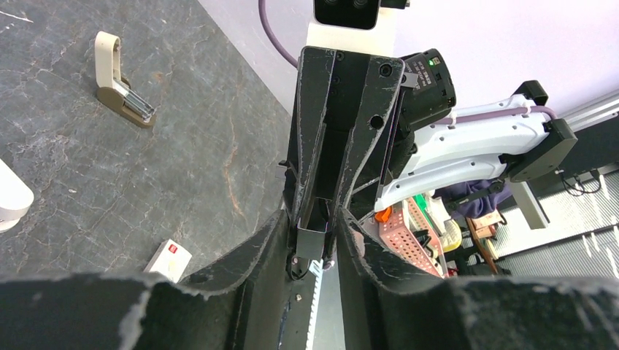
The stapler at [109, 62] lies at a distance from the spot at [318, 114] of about 25 cm.
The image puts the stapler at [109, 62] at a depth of 31 cm.
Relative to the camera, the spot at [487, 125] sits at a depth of 37 cm.
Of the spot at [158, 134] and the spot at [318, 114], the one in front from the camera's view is the spot at [318, 114].
